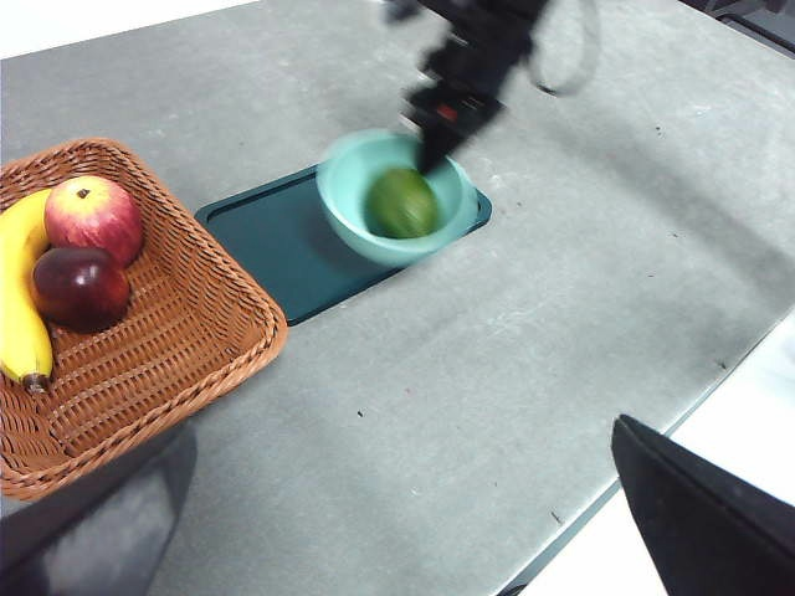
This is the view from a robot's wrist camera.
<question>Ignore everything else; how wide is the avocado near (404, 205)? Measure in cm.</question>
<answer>Maybe 6.5 cm.</answer>
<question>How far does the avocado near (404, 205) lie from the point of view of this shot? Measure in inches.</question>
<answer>19.8 in, roughly.</answer>
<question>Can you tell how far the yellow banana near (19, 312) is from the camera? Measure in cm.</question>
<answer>Maybe 40.0 cm.</answer>
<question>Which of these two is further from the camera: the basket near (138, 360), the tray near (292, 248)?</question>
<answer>The more distant is the tray.</answer>
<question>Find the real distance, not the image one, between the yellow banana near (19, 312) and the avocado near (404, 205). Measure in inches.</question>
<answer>Approximately 12.0 in.</answer>
